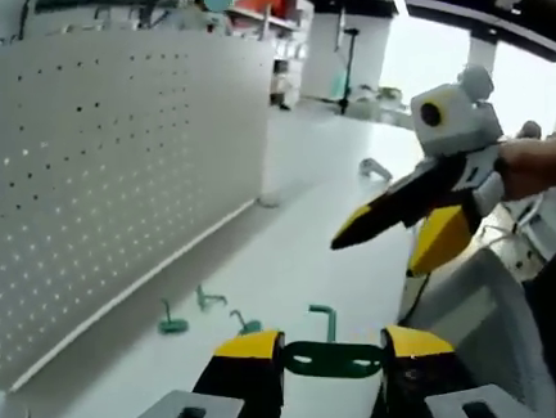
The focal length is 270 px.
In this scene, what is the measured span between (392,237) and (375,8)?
218.74 inches

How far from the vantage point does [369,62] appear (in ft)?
14.95

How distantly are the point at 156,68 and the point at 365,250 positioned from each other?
485 millimetres

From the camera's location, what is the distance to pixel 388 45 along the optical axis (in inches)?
169.38

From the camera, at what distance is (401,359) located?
2.87 inches

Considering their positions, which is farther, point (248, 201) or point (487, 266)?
point (248, 201)

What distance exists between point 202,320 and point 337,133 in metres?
1.26

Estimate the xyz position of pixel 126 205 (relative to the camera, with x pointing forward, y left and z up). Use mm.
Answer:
(347, 218, 4)

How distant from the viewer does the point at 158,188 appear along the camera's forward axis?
1.295 feet

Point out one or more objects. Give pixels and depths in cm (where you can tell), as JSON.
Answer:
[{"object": "green hook", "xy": [333, 360], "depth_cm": 9.8}, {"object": "pegboard", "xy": [93, 171]}, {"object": "table", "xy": [298, 237], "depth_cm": 55.0}]

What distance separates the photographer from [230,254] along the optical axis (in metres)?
0.49

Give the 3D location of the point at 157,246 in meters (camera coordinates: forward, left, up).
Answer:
(0.422, 0.203, -0.061)

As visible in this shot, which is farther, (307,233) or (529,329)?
(307,233)

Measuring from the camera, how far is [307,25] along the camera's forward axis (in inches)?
165.41

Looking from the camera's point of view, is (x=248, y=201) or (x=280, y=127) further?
(x=280, y=127)

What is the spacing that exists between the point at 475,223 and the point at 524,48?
5.97m

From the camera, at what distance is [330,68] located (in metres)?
4.67

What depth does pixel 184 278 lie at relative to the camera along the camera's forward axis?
0.43 m
